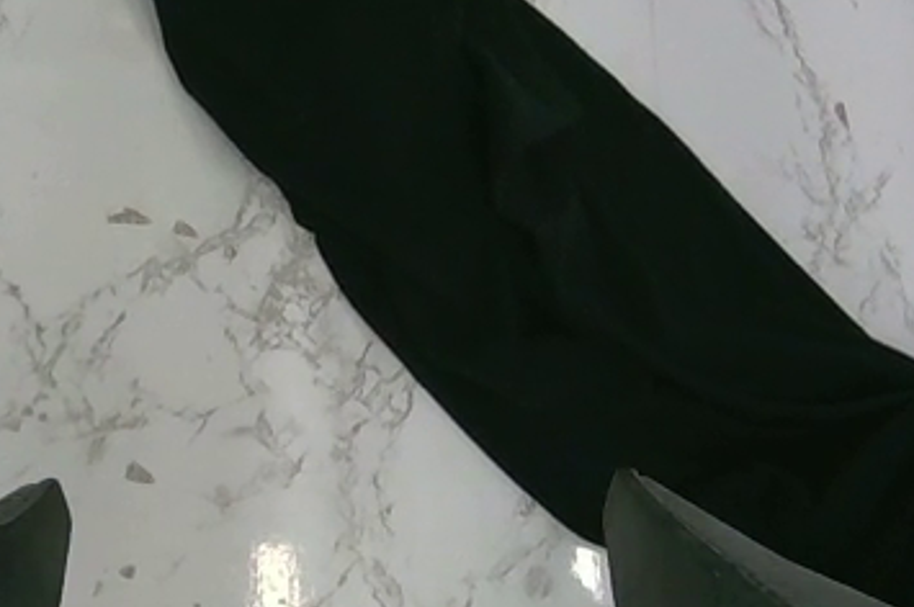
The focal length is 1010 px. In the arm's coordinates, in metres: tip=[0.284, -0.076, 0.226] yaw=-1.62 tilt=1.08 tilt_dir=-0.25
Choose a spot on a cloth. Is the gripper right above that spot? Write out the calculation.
Cloth: at (521, 227)
Spot straight below the gripper: (119, 523)
Offset right in the image ≈ 0.132 m
Offset up in the image ≈ 0.106 m
Image right, in the arm's axes = (cos(yaw), sin(yaw)) = (cos(-1.62), sin(-1.62)) = (-0.049, -0.999)
Image up, in the arm's axes = (-sin(yaw), cos(yaw)) = (0.999, -0.049)
Move = offset right × image right + offset up × image up = 0.132 × (-0.049, -0.999) + 0.106 × (0.999, -0.049) = (0.099, -0.137) m
Target = tip + move = (0.284, -0.076) + (0.099, -0.137) = (0.383, -0.213) m
Distance to move = √(0.099² + (-0.137)²) = 0.169 m
Lined up (within 0.02 m)? 0.169 ≥ 0.02, so no
